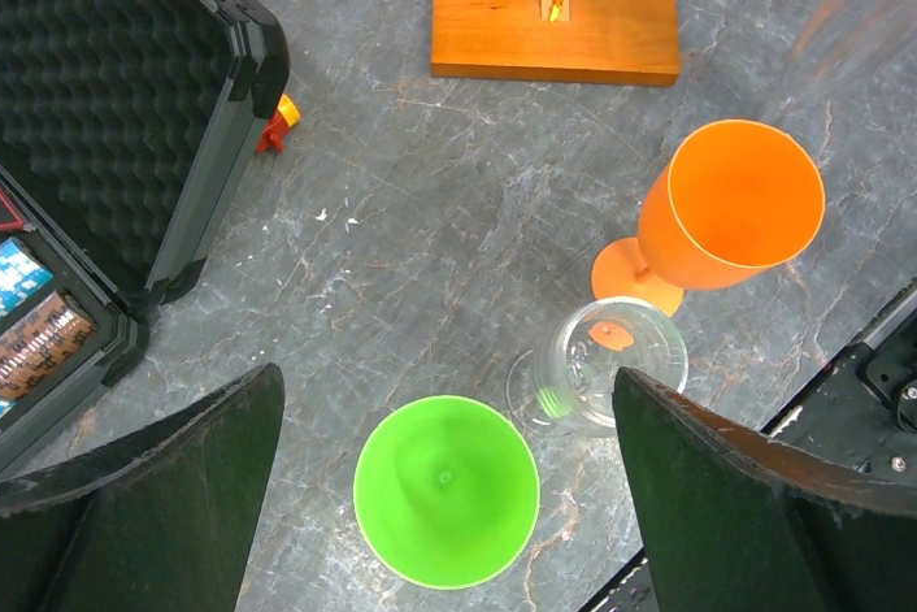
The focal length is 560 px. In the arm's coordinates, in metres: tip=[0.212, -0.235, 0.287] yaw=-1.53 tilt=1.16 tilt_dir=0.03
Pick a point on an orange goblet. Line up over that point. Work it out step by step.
Orange goblet: at (734, 202)
Where the gripper would land: (449, 427)
Offset right in the image ≈ 0.172 m
Offset up in the image ≈ 0.132 m
Image right, in the arm's axes = (cos(yaw), sin(yaw)) = (cos(-1.53), sin(-1.53)) = (0.041, -0.999)
Image up, in the arm's axes = (-sin(yaw), cos(yaw)) = (0.999, 0.041)
Move = offset right × image right + offset up × image up = 0.172 × (0.041, -0.999) + 0.132 × (0.999, 0.041) = (0.139, -0.166) m
Target = tip + move = (0.212, -0.235) + (0.139, -0.166) = (0.351, -0.401) m
Length of the move = √(0.139² + (-0.166)²) = 0.217 m
Lined up already (within 0.02 m)? 0.217 ≥ 0.02, so no
